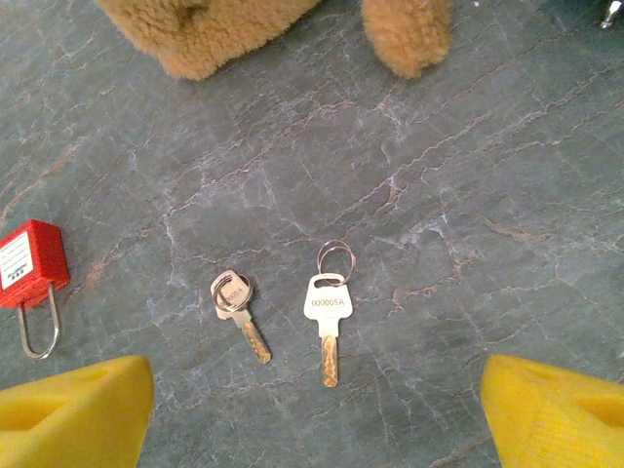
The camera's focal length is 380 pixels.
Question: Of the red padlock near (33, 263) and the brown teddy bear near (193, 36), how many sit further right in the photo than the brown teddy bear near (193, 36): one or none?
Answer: None

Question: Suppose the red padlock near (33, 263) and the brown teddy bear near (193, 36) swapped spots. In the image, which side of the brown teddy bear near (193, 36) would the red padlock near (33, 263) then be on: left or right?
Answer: Right

